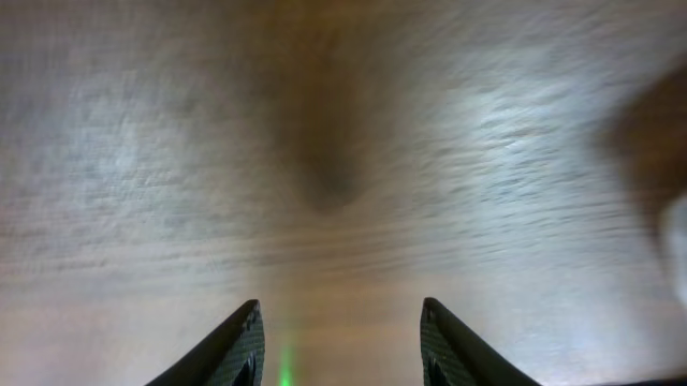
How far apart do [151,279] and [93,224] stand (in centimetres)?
3.4

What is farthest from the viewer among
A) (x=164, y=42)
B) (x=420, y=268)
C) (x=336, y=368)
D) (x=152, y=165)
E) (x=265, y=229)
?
(x=336, y=368)

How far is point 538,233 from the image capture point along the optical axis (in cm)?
12.4

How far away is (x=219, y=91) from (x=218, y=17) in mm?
15

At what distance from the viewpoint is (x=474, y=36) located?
6.7 cm

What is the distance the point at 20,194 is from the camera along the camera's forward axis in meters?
0.089

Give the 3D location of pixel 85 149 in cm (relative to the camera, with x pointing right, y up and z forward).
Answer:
(-6.0, 1.0, 7.9)

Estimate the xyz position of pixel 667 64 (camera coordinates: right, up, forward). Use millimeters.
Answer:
(70, 28, 76)

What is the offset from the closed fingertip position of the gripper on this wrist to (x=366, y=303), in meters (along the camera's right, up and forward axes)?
(0.010, -0.016, 0.063)

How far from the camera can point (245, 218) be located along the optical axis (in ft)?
0.341

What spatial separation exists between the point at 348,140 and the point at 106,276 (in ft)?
0.332

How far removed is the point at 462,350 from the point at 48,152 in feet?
0.326

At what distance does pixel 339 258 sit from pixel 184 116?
73 millimetres

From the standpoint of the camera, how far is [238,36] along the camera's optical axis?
0.208ft

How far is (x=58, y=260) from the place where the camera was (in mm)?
112

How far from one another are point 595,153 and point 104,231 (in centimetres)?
14.3

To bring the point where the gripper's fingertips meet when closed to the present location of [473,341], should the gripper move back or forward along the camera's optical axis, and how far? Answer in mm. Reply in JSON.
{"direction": "back", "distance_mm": 27}

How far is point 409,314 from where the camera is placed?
17.4 cm

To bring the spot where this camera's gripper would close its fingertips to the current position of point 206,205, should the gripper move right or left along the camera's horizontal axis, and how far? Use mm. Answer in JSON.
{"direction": "left", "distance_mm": 38}

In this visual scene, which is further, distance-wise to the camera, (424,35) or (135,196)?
(135,196)

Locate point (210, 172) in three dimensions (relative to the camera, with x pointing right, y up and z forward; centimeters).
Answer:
(-3.4, 0.6, 8.9)

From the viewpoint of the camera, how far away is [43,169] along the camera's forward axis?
83 millimetres

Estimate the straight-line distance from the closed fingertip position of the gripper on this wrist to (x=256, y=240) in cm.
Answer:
3.8

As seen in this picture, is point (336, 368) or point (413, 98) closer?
point (413, 98)

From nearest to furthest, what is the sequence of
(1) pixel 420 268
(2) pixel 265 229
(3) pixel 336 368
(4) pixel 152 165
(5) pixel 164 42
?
(5) pixel 164 42 → (4) pixel 152 165 → (2) pixel 265 229 → (1) pixel 420 268 → (3) pixel 336 368

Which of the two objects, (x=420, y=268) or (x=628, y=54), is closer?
(x=628, y=54)

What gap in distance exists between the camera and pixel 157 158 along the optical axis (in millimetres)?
83
